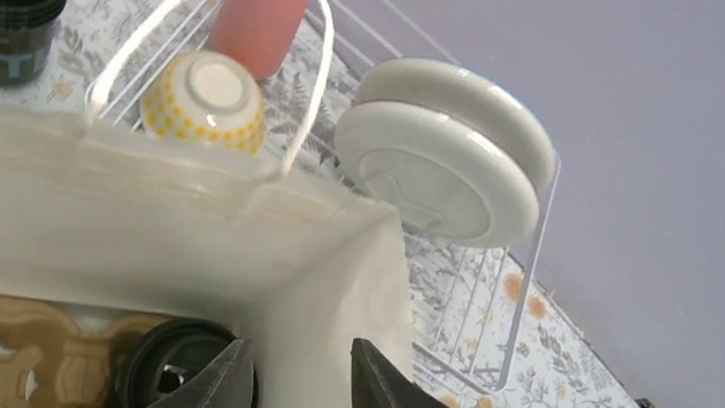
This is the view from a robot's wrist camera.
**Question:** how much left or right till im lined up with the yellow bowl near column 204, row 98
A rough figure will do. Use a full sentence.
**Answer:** The arm's lateral step to align the jaws with the yellow bowl is 85 mm left.

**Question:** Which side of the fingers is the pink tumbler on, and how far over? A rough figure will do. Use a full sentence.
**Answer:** Lining my fingers up with the pink tumbler takes a sideways move of 35 mm left.

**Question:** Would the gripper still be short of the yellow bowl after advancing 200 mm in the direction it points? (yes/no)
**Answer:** yes

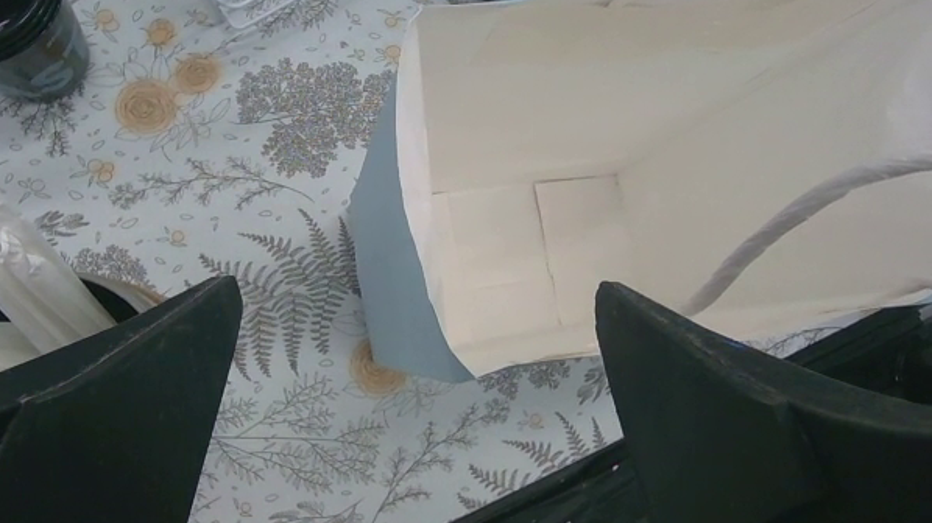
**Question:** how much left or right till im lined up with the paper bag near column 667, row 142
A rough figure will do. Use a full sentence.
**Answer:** The arm's lateral step to align the jaws with the paper bag near column 667, row 142 is 156 mm right.

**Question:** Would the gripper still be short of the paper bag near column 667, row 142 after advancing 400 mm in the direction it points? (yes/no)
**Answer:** no

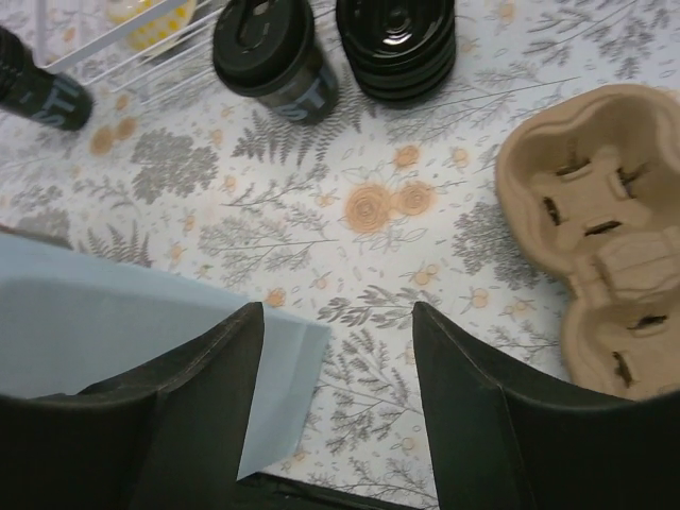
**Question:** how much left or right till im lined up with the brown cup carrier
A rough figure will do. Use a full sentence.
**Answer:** The arm's lateral step to align the jaws with the brown cup carrier is 168 mm right.

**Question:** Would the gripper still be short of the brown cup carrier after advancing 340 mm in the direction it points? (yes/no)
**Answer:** no

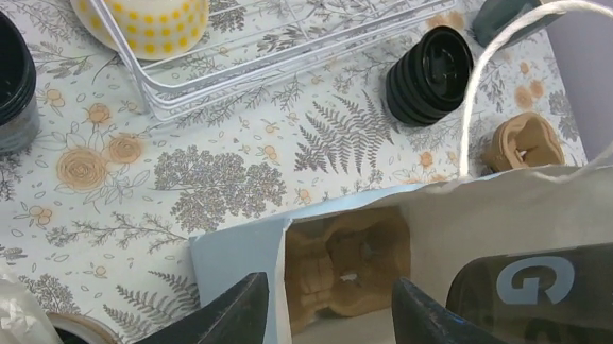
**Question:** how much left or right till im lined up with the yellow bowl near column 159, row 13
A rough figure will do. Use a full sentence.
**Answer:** The arm's lateral step to align the jaws with the yellow bowl is 151 mm left.

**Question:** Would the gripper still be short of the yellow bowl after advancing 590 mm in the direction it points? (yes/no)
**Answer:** no

